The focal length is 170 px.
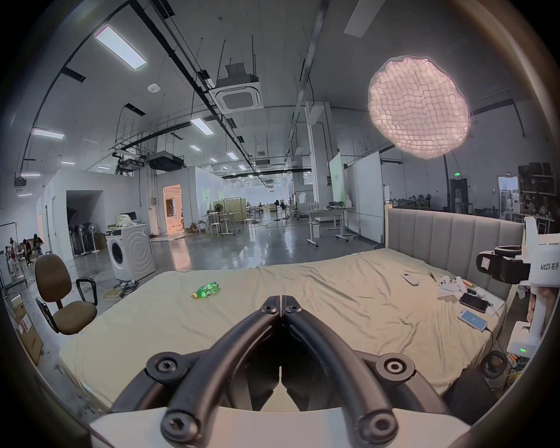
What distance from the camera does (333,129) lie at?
19.071 ft

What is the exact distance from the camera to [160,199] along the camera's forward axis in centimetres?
627.4

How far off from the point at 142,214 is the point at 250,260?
6265mm

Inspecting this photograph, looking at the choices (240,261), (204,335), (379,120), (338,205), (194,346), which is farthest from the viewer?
(338,205)

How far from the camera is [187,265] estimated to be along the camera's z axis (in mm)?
2817

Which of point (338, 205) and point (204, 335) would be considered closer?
point (204, 335)

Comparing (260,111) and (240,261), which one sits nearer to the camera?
(240,261)

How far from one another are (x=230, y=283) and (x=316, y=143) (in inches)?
249.97

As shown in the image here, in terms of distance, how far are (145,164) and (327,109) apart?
323.71 inches

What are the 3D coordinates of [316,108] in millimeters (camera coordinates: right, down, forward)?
(1012, -3212, 3791)

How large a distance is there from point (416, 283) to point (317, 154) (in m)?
6.164

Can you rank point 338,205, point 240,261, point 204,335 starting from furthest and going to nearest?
point 338,205, point 240,261, point 204,335

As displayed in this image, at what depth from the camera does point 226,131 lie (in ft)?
16.180

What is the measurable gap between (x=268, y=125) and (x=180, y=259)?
22.393 feet

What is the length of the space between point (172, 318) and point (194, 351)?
0.864 ft

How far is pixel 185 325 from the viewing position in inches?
21.29

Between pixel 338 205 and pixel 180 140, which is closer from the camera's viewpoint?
pixel 338 205

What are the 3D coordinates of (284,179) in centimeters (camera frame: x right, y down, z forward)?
(18.6, -207.3, 743.1)

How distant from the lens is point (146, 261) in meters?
2.109

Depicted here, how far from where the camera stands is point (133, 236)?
1.868m

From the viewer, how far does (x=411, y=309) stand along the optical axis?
1.613ft

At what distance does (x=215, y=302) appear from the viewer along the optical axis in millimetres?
745

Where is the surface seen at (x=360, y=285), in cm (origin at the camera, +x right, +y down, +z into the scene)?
(42.6, 32.4, 78.4)
